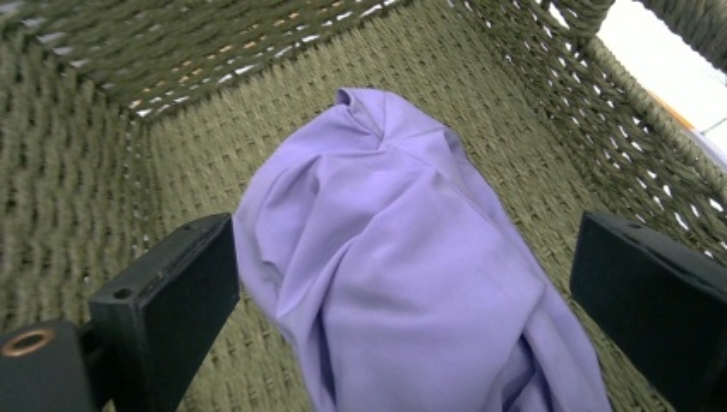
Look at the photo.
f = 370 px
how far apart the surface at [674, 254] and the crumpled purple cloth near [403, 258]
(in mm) About 83 mm
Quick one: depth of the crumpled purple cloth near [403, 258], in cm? About 14.0 cm
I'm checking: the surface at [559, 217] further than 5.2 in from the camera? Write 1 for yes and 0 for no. 1
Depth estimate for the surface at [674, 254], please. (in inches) About 2.7 in
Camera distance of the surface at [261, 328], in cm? About 21.0 cm
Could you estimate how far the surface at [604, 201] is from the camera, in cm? About 19.5 cm
